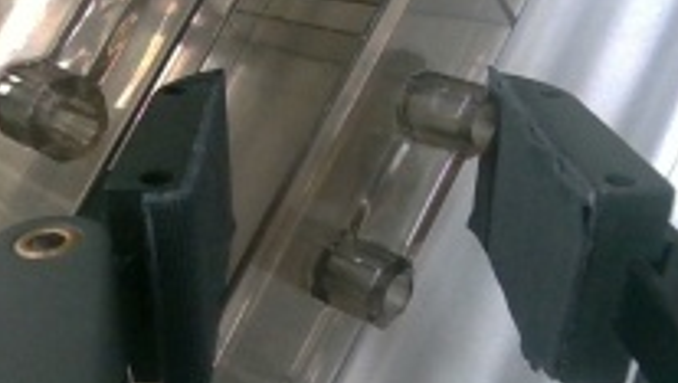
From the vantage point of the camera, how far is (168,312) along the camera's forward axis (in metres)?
0.083

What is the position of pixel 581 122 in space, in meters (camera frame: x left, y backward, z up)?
(-0.032, -0.097, 0.009)

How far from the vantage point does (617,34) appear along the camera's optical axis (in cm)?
14.7

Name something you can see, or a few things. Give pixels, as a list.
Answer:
- handle [378,201]

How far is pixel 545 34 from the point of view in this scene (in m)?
0.154

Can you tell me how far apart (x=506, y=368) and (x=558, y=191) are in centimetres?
5.6

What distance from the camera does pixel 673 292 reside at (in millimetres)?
76

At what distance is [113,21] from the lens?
0.282 feet

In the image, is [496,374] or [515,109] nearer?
[515,109]

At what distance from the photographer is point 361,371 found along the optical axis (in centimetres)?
14.5

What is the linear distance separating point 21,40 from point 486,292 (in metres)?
0.094

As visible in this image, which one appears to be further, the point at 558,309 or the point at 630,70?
the point at 630,70

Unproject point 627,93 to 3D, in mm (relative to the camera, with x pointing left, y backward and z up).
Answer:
(-56, -141, 19)

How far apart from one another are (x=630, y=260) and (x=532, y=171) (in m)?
0.018

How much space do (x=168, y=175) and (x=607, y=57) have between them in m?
0.100

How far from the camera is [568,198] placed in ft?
0.275

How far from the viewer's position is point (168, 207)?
7.9cm

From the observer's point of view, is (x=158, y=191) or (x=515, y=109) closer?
(x=158, y=191)
